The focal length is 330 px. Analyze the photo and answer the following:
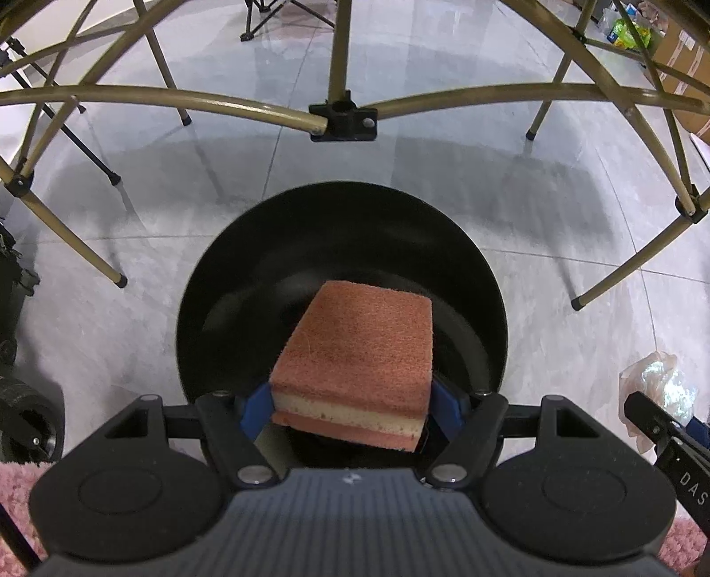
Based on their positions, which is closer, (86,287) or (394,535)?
(394,535)

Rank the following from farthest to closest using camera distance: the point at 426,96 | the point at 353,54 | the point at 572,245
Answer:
the point at 353,54 > the point at 572,245 > the point at 426,96

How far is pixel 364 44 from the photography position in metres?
0.769

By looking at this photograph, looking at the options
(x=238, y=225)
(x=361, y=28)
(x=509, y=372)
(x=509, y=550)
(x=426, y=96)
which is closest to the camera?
(x=509, y=550)

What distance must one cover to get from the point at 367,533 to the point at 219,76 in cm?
100.7

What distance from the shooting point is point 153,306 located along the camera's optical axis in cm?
48.2

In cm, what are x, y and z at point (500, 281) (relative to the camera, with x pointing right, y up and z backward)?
(24.0, 2.6, -50.5)

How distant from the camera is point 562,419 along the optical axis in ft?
0.265

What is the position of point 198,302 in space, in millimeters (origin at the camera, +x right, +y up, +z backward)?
(-107, -4, -210)

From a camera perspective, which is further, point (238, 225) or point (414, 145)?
point (414, 145)

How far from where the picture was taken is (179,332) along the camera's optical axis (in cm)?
19.1

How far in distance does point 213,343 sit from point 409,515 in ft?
0.666

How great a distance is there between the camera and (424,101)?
0.195 metres

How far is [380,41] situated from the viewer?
2.558 ft

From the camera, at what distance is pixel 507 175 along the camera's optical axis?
58.8 centimetres

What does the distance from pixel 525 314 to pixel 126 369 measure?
65.9 cm

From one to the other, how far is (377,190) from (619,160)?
0.889m

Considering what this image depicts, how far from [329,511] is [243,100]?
22.9 cm

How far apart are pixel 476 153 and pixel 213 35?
3.361 ft

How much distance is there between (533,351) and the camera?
1.522 feet

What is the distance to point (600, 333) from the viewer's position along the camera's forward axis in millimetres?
473

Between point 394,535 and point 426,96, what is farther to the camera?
point 426,96

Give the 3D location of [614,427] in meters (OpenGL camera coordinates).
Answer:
(0.456, -0.228, -0.413)
